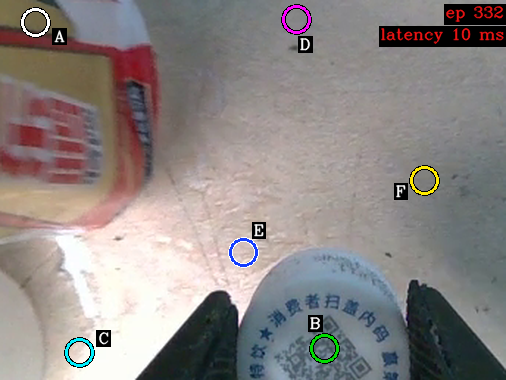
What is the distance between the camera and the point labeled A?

95 mm

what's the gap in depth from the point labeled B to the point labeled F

69 mm

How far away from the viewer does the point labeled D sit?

165 mm

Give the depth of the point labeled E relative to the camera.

169 mm

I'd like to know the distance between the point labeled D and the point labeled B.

104 mm

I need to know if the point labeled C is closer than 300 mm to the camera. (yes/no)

yes

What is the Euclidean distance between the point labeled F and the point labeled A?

110 mm

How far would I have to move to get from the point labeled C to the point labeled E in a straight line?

55 mm

